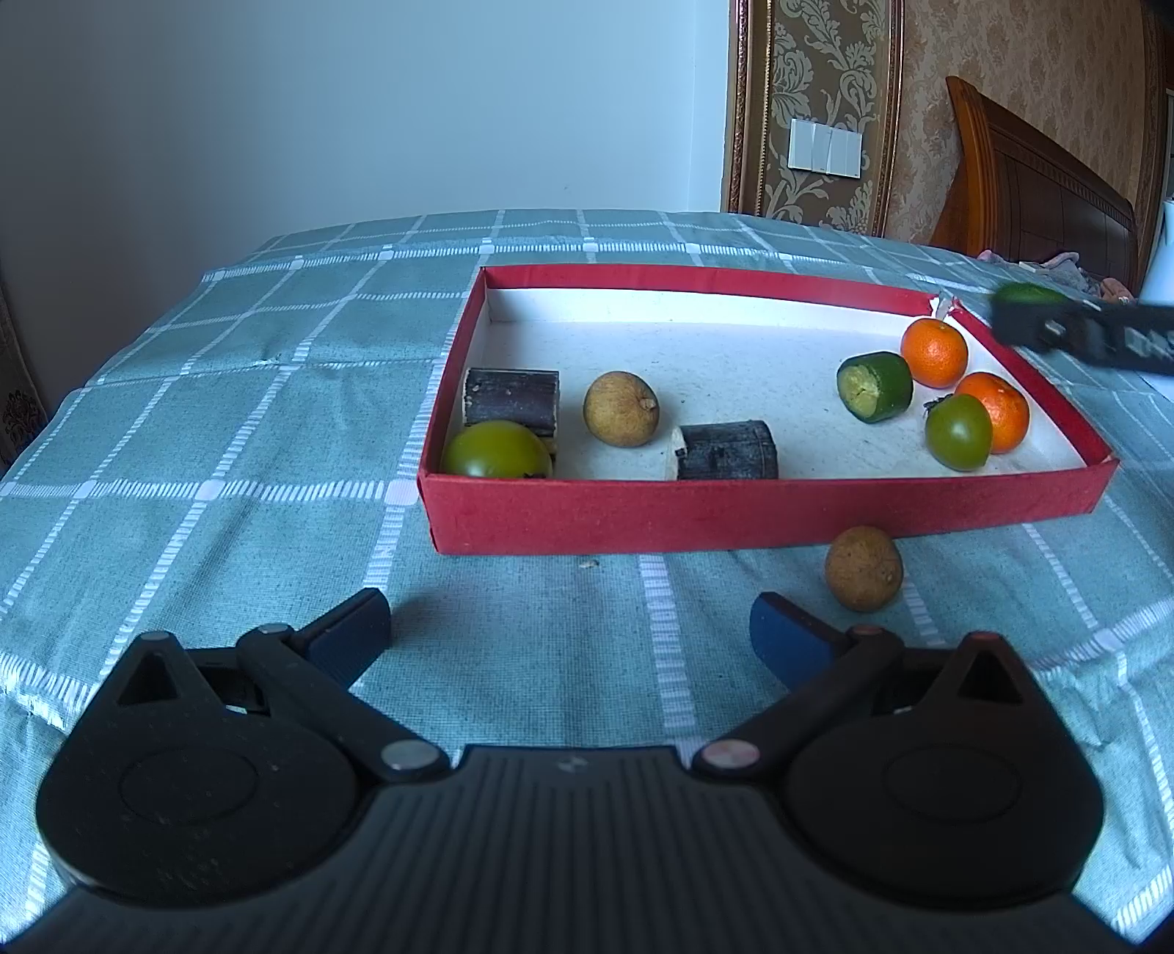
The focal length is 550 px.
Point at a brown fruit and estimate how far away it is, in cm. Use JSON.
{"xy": [621, 408], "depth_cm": 20.0}
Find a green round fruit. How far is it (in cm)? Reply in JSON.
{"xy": [958, 432], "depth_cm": 19.7}
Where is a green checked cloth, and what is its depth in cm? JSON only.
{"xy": [219, 410], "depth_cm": 24.5}
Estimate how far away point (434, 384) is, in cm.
26.3
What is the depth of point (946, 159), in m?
0.894
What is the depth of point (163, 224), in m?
0.595
